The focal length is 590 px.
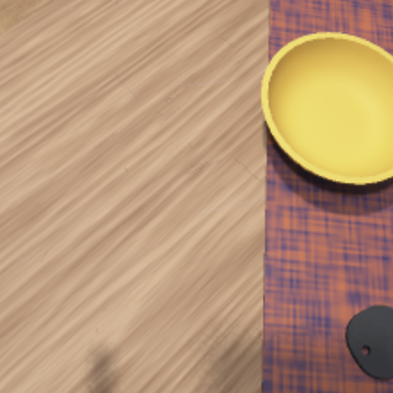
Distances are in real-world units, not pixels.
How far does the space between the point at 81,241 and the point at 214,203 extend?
6.0 cm

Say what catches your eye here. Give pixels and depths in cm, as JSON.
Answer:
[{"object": "key", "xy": [390, 333], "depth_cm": 25.3}, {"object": "bowl", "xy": [344, 107], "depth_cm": 28.8}]

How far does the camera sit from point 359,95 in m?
0.291

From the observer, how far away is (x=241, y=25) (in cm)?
30.4

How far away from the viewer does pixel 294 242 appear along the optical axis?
0.265 m

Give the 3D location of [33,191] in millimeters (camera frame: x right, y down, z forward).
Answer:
(-70, -3, 260)

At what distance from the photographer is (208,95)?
0.287 metres

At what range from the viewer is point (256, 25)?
306 millimetres

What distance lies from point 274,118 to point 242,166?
2.7cm

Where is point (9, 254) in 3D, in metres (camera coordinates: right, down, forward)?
(-0.076, 0.024, 0.249)

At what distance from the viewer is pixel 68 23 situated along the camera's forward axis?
291mm

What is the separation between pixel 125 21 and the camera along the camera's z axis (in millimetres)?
296

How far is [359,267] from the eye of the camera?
0.265 meters
